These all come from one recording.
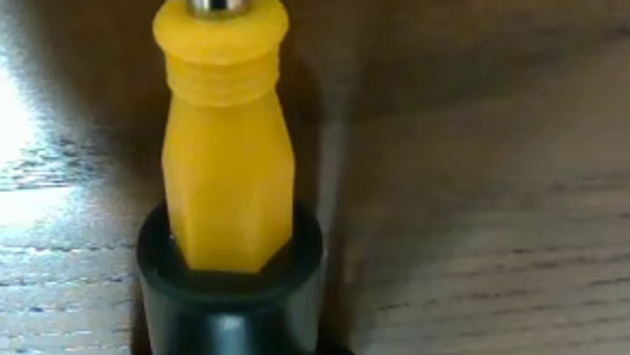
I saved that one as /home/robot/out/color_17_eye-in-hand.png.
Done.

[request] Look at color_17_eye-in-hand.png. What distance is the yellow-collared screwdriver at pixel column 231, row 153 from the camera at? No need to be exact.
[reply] roughly 62 millimetres
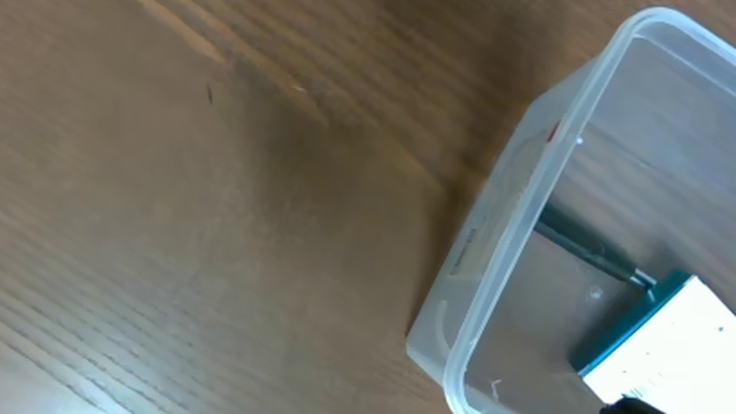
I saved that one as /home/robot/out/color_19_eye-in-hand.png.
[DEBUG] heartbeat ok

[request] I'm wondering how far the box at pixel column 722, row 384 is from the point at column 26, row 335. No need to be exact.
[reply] roughly 348 millimetres
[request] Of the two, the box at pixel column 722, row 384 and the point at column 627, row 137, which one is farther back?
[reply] the point at column 627, row 137
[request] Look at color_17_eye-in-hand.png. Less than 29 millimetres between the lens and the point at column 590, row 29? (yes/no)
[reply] no
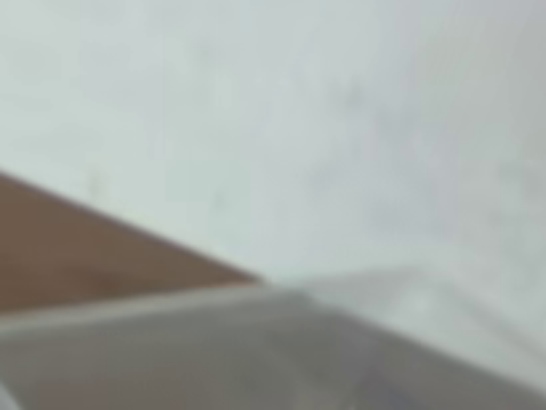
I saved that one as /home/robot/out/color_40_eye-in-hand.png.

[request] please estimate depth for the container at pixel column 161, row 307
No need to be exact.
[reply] roughly 335 millimetres
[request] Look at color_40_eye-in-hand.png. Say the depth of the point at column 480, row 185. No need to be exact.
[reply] roughly 631 millimetres
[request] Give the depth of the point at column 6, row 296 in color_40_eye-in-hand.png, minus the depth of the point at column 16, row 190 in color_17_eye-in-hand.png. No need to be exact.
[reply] 409 millimetres
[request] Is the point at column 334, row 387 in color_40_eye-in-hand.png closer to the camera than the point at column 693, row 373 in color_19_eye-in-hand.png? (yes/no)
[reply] no
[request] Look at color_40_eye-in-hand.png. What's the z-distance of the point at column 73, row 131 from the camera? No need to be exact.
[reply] roughly 609 millimetres
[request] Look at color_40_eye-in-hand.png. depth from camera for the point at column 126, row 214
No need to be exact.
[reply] roughly 634 millimetres
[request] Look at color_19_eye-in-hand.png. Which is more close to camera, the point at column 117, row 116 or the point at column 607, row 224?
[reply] the point at column 117, row 116
